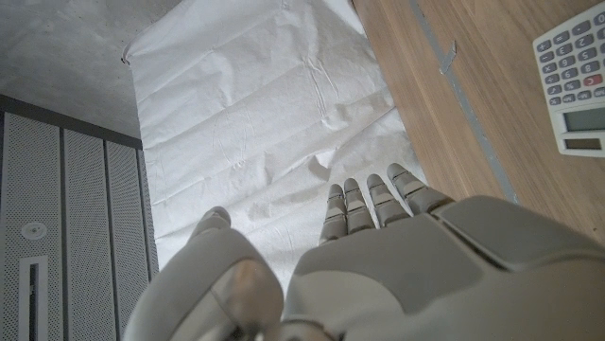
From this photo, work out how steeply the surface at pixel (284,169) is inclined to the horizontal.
83°

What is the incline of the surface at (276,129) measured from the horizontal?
88°

